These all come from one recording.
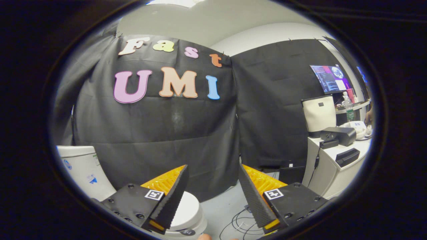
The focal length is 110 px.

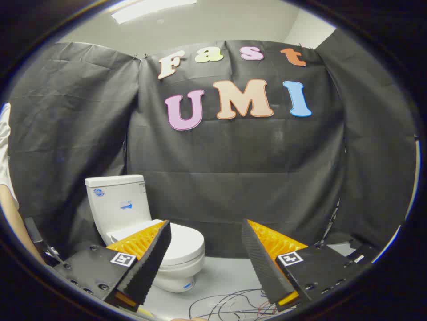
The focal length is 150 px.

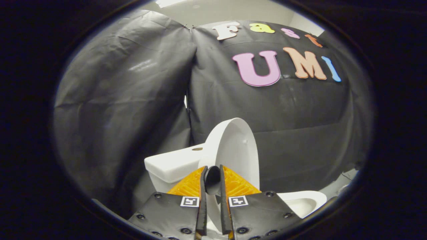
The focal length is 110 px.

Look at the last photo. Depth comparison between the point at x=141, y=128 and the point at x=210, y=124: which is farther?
The point at x=210, y=124
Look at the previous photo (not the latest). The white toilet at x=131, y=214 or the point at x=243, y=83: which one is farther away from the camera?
The point at x=243, y=83
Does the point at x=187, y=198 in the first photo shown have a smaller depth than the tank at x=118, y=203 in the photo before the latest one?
Yes
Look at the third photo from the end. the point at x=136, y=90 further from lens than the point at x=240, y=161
No
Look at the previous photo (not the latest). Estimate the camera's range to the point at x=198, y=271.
Around 40.9cm
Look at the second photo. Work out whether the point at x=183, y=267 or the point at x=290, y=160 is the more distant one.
The point at x=290, y=160
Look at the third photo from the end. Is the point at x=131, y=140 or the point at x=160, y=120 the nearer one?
The point at x=131, y=140
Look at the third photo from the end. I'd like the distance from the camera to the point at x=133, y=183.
Around 47.1cm
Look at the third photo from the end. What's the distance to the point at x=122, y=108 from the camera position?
Around 53.2cm
